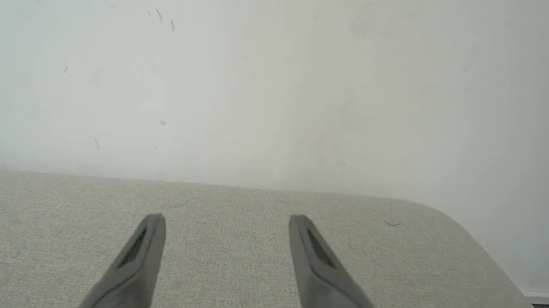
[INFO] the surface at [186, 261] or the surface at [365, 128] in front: the surface at [186, 261]
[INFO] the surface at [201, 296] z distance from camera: 10 inches
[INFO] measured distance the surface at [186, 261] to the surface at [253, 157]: 12 inches
